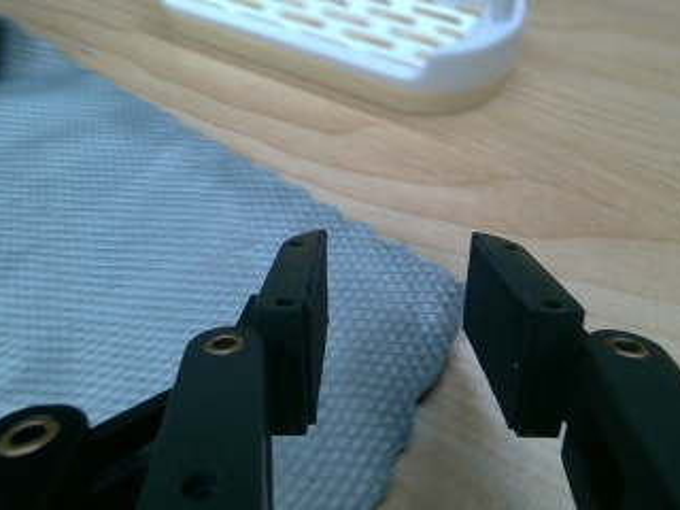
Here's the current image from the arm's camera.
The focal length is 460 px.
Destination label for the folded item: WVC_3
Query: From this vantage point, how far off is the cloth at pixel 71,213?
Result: 6.0 inches
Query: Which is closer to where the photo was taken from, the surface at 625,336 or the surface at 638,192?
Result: the surface at 625,336
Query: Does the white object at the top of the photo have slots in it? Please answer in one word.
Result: Yes
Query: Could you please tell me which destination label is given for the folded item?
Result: The destination label given is WVC_3.
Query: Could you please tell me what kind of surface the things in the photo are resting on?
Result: They are resting on a light wood-grain surface.
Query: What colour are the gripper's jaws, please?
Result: The gripper's jaws are black.
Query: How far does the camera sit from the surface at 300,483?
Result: 4.1 inches
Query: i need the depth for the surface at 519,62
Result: 7.2 inches
